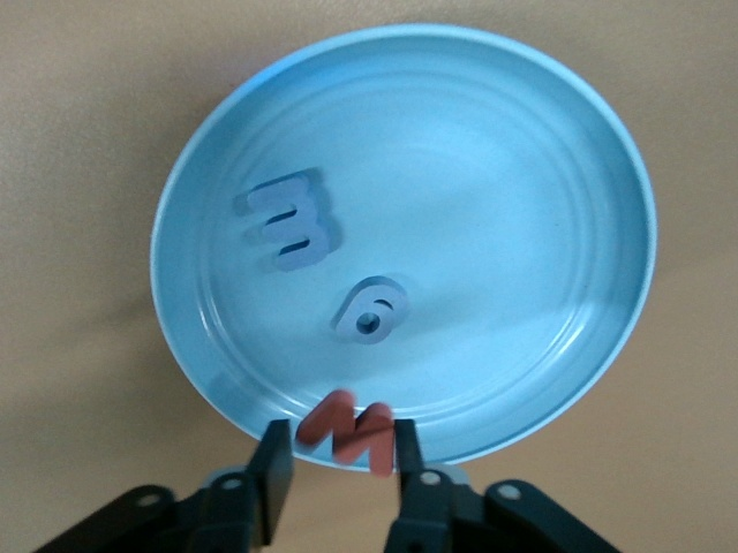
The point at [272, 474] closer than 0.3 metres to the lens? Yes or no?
yes
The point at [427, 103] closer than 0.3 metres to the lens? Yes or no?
yes
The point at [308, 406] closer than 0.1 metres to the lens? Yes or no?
no
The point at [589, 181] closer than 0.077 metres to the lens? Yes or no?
no
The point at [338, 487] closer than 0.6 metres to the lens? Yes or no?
yes
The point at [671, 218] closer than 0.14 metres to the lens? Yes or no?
no
